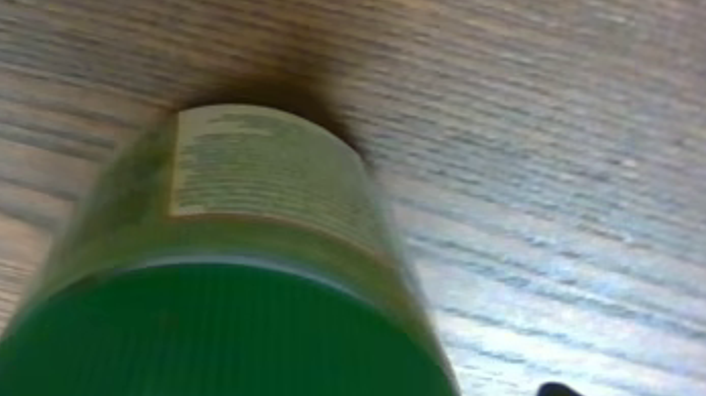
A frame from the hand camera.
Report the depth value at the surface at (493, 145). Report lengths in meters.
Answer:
0.139
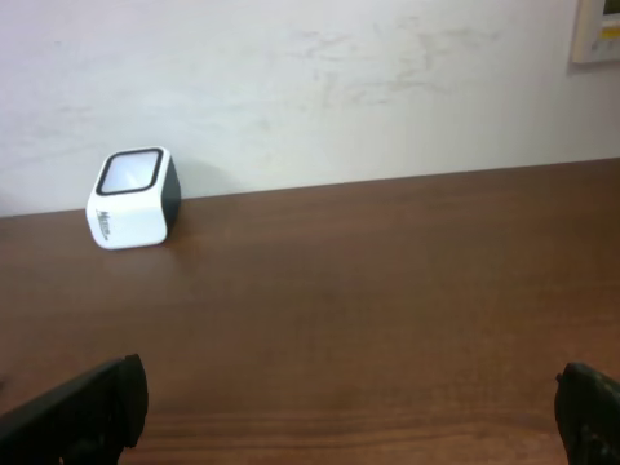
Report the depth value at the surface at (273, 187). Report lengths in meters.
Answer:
0.640
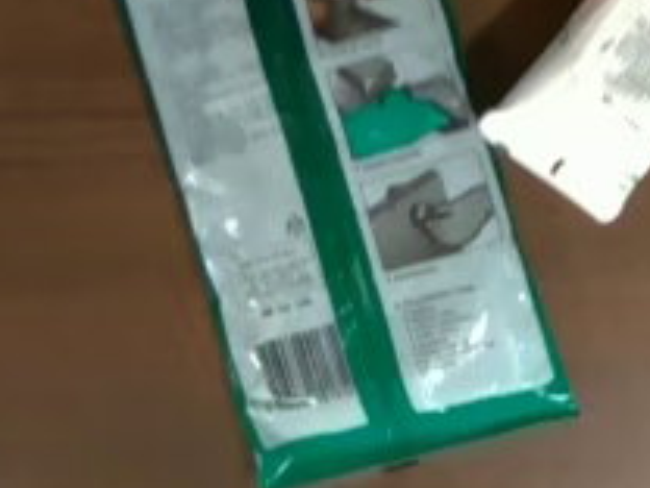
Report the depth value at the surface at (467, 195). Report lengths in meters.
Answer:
0.408
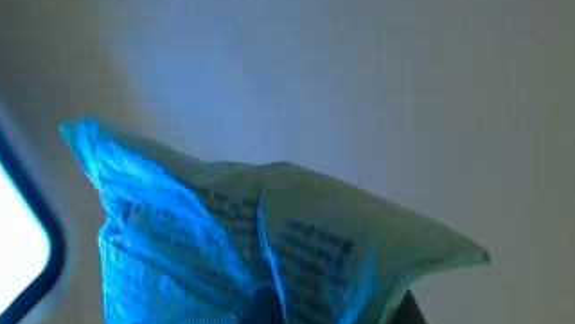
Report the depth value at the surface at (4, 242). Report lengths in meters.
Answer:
0.188
